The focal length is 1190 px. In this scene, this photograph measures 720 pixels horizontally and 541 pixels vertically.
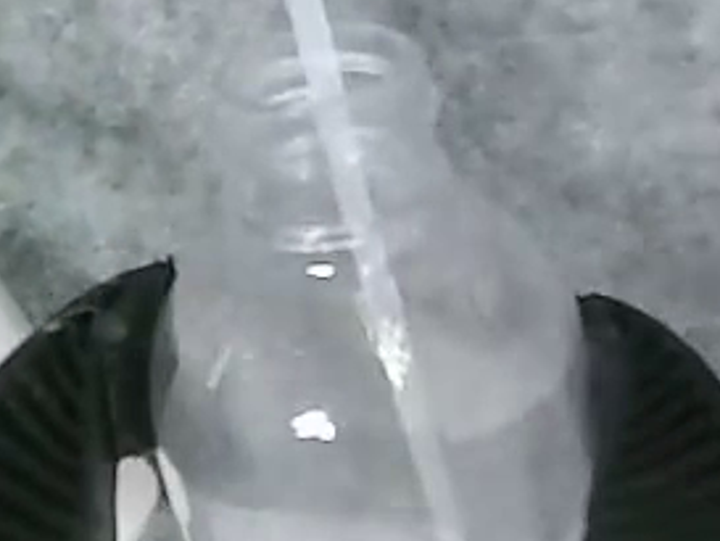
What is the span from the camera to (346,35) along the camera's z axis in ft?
0.39

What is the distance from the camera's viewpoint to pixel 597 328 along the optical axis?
0.13 m

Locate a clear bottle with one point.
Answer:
(354,537)

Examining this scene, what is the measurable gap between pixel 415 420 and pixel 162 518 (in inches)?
1.99

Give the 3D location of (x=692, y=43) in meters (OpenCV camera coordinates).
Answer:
(0.035, -0.024, 0.124)

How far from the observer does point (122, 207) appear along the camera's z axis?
134 mm

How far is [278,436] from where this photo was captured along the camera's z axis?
0.402 ft

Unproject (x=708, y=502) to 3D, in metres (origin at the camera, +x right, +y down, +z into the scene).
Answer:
(0.028, 0.019, 0.100)

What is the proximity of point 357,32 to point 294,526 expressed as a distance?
51 millimetres

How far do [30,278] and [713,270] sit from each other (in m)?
0.08

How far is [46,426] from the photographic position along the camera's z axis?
108 mm

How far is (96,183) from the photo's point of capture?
0.13 m

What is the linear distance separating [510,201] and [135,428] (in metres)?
0.05

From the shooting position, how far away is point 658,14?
12.2 cm

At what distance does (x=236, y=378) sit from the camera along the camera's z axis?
0.12m
